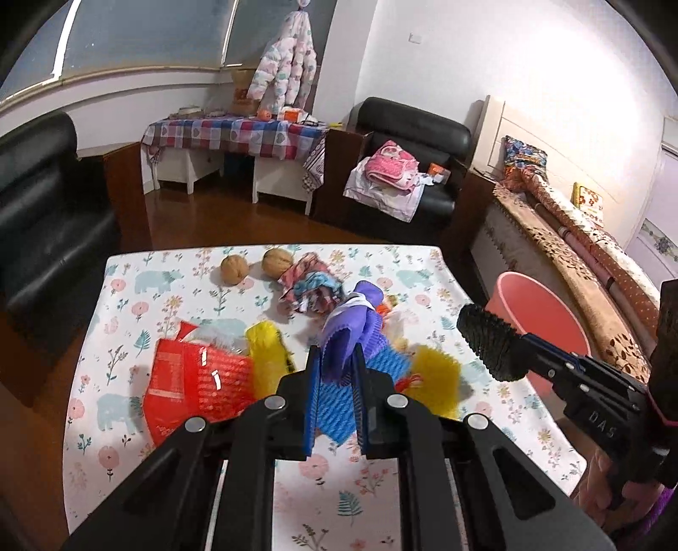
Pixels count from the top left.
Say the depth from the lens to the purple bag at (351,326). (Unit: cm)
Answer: 12.2 cm.
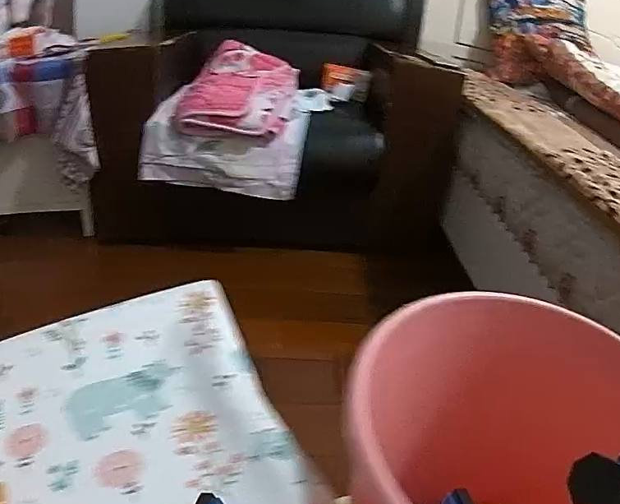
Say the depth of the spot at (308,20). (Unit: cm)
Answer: 152.1 cm.
